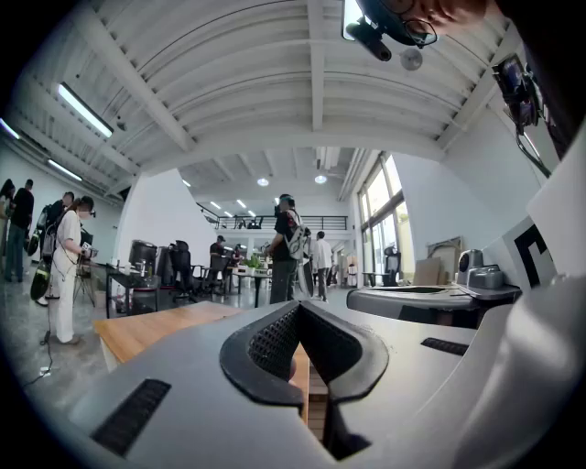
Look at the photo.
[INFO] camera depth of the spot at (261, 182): 6.35 m.
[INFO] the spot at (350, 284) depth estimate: 5.29 m.
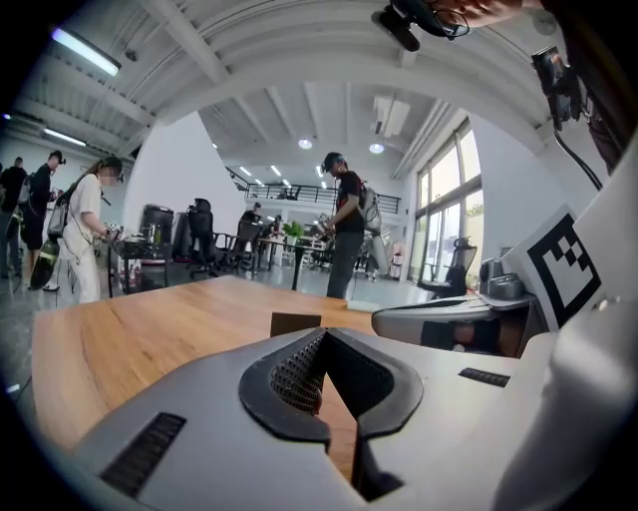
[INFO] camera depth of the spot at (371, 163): 5.70 m.
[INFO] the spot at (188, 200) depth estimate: 2.64 m.
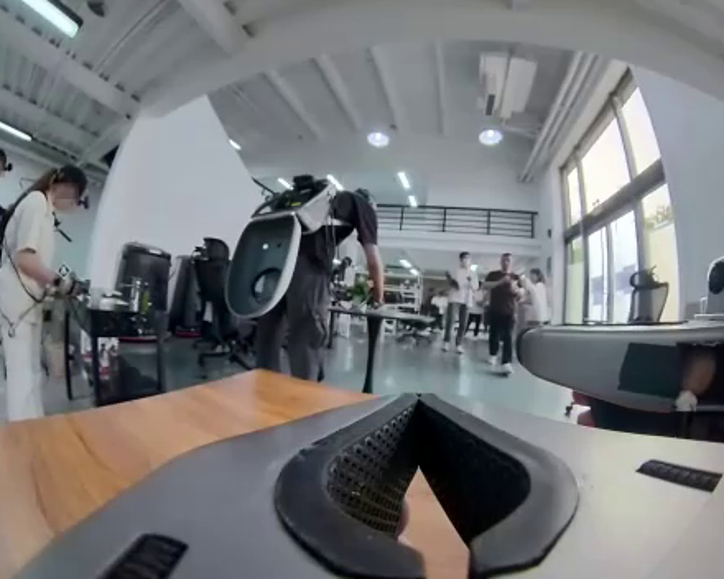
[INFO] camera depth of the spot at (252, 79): 4.67 m.
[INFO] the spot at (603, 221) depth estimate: 2.85 m.
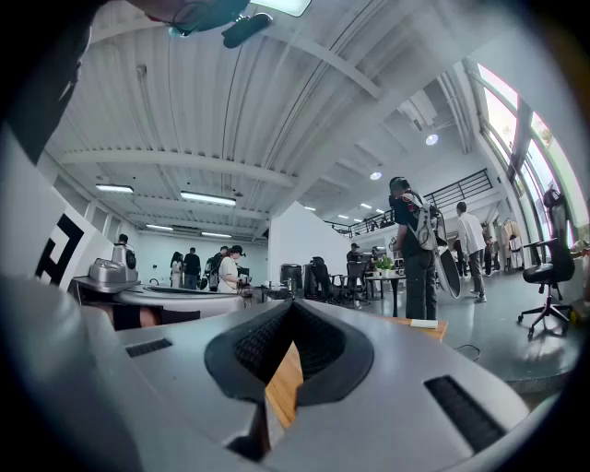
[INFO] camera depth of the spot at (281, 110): 1.31 m.
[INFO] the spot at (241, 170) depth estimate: 2.07 m.
